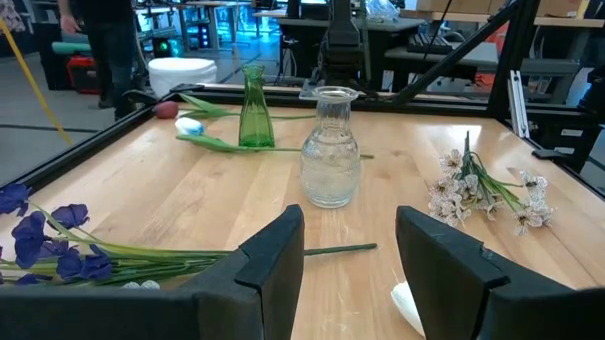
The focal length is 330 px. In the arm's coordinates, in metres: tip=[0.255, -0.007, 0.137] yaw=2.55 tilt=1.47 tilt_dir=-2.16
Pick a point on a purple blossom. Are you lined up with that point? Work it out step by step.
Purple blossom: pixel (96, 266)
Where the gripper would land, going straight down: below the image
Gap right in the image ≈ -0.176 m
Gap up in the image ≈ 0.092 m
Image right, in the arm's axes = (cos(yaw), sin(yaw)) = (cos(2.55), sin(2.55)) = (-0.830, 0.558)
Image up, in the arm's axes = (-sin(yaw), cos(yaw)) = (-0.558, -0.830)
Move = gap right * image right + gap up * image up = -0.176 * (-0.830, 0.558) + 0.092 * (-0.558, -0.830) = (0.095, -0.175) m
Target = tip + move = (0.255, -0.007) + (0.095, -0.175) = (0.350, -0.182) m
Length of the move = sqrt(0.095^2 + (-0.175)^2) = 0.199 m
Lined up (within 0.02 m)? 0.199 >= 0.02, so no
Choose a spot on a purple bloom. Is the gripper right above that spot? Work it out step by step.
Purple bloom: pixel (27, 232)
Where the gripper would land, going straight down: below the image
Gap right in the image ≈ -0.206 m
Gap up in the image ≈ 0.083 m
Image right, in the arm's axes = (cos(yaw), sin(yaw)) = (cos(2.55), sin(2.55)) = (-0.830, 0.558)
Image up, in the arm's axes = (-sin(yaw), cos(yaw)) = (-0.558, -0.830)
Move = gap right * image right + gap up * image up = -0.206 * (-0.830, 0.558) + 0.083 * (-0.558, -0.830) = (0.125, -0.184) m
Target = tip + move = (0.255, -0.007) + (0.125, -0.184) = (0.380, -0.191) m
Length of the move = sqrt(0.125^2 + (-0.184)^2) = 0.222 m
Lined up (within 0.02 m)? 0.222 >= 0.02, so no
